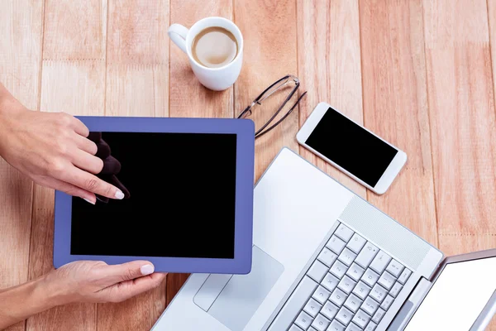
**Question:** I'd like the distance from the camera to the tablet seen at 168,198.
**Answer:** Approximately 82.4 cm.

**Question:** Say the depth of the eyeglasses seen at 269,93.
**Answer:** Approximately 93.5 cm.

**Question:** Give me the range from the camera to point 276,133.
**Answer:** Approximately 92.5 cm.

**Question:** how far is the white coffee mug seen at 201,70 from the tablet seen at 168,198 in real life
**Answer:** Approximately 16.3 cm.

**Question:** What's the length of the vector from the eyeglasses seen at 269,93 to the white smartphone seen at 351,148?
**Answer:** Approximately 13.4 cm.

